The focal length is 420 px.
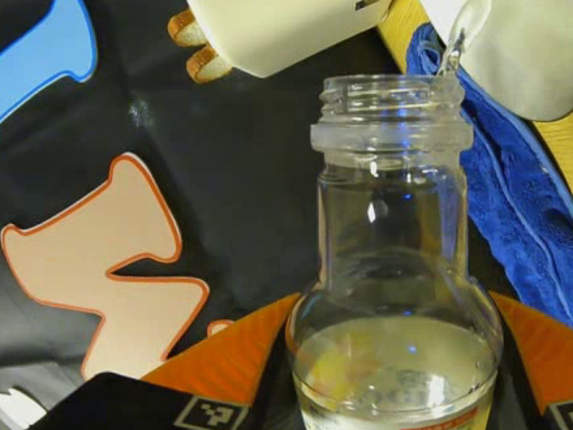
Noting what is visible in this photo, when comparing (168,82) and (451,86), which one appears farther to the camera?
(168,82)

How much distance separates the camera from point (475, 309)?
0.10 m

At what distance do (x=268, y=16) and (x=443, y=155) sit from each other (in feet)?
0.75

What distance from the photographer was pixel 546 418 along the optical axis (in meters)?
0.07

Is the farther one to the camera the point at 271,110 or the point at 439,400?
the point at 271,110

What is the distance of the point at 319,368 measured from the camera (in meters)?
0.10

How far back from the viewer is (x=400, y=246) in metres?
0.10

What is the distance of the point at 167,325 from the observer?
513 mm

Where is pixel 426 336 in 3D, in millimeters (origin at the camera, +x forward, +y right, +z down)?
(92, 31, 34)

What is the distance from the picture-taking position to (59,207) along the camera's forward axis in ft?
1.66

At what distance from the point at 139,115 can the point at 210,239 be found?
0.620 ft

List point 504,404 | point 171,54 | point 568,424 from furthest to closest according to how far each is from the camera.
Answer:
point 171,54
point 504,404
point 568,424

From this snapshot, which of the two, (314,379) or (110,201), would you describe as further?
(110,201)

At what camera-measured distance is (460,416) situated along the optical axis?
0.09 m

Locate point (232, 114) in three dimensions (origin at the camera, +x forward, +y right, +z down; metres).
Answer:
(0.481, -0.067, -0.132)

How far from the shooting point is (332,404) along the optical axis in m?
0.10

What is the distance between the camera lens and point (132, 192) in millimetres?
497

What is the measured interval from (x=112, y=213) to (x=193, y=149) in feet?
0.47

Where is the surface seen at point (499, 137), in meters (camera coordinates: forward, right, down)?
(0.222, 0.127, -0.050)

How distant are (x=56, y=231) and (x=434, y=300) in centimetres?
54.5

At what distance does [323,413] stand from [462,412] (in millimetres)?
35

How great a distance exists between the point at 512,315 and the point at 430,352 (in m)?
0.04

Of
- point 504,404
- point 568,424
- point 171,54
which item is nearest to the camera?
point 568,424
